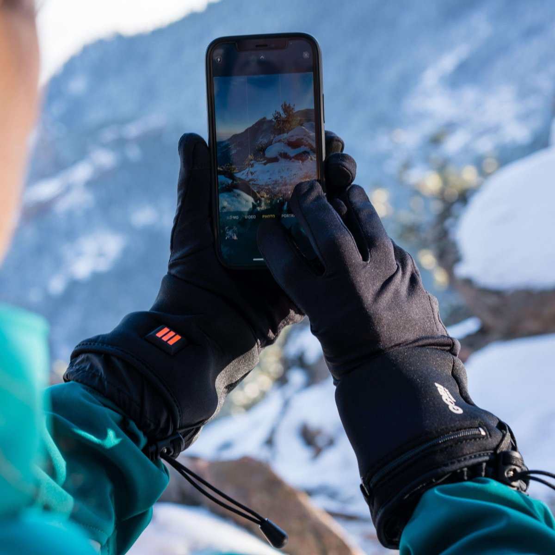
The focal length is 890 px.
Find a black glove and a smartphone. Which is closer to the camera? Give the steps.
Black glove: pixel (385, 356), depth ≈ 51.0 cm
Smartphone: pixel (261, 134), depth ≈ 59.8 cm
Depths: 51.0 < 59.8
Closer to the camera: black glove
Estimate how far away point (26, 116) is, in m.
0.33
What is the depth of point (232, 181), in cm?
61.0
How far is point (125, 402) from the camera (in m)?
0.54
